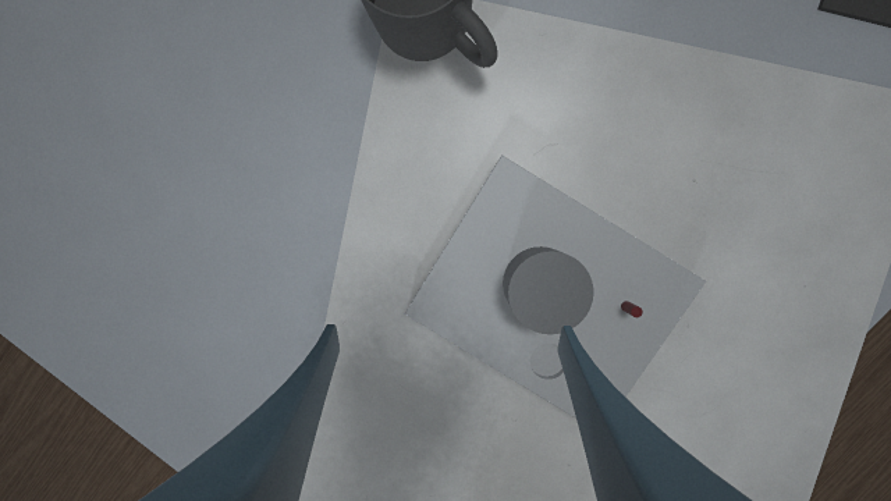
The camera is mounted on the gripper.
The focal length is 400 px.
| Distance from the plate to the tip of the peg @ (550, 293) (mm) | 34 |
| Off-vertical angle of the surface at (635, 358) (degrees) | 90 |
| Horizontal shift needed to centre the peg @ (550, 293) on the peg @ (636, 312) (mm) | 60 |
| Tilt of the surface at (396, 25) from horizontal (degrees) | 89 |
